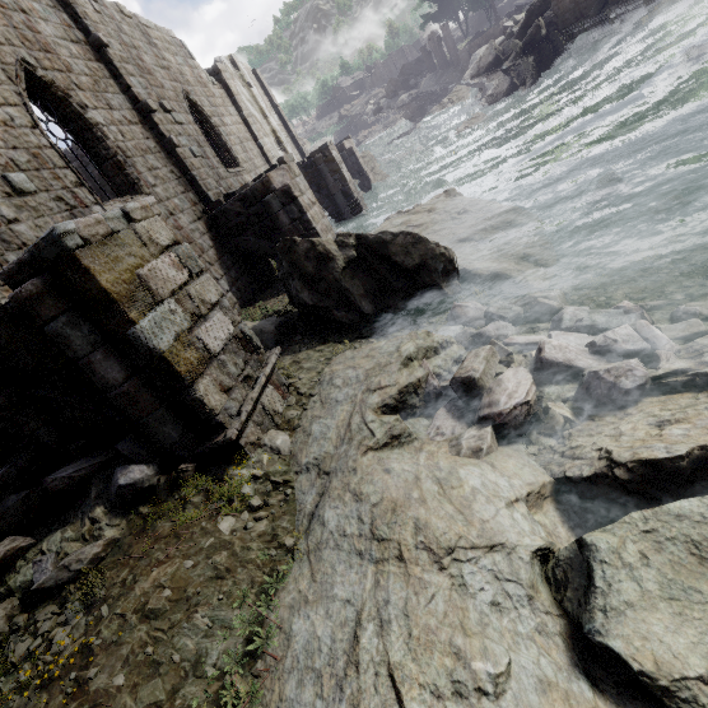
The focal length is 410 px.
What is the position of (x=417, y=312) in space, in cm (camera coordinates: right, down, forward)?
(133, -87, 876)

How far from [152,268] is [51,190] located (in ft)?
15.1

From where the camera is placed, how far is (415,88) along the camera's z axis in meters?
64.4

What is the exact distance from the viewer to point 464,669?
2549mm

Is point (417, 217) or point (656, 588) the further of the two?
point (417, 217)

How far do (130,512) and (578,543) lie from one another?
4786mm

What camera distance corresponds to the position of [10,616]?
396 centimetres

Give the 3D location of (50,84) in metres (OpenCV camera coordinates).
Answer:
(-6.80, -6.01, 9.13)

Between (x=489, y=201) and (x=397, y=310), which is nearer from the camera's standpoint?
(x=397, y=310)

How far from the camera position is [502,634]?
2.83 metres

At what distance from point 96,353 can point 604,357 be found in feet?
20.7

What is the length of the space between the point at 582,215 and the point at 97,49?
44.9 feet

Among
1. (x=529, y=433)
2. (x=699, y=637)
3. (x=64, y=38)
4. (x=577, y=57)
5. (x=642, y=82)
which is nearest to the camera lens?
(x=699, y=637)

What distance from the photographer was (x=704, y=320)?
5649mm

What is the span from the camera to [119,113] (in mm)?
11081

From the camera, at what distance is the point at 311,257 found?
869cm

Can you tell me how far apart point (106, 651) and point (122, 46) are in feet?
53.4

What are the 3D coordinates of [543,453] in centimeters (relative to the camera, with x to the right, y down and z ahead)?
(218, 116, 474)

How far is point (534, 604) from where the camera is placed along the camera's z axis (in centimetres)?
298

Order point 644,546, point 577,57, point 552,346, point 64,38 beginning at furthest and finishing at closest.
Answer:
point 577,57 → point 64,38 → point 552,346 → point 644,546

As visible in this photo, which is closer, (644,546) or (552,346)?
(644,546)

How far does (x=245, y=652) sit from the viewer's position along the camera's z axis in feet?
11.4

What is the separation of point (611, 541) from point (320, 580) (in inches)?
96.3
